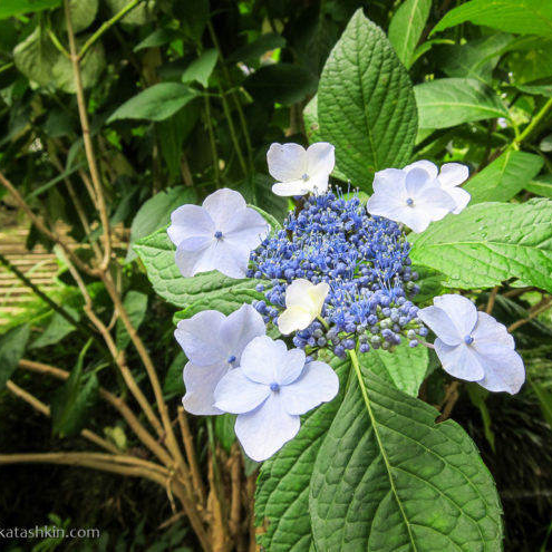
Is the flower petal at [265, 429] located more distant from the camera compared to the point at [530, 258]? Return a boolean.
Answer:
False
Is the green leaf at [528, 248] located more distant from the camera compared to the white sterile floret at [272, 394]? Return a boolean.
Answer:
True
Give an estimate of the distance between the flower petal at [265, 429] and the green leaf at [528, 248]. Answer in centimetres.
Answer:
11.9 centimetres
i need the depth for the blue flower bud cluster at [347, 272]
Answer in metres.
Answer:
0.224 metres
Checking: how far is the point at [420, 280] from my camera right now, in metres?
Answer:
0.233 metres
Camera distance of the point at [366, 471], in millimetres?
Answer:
215 millimetres
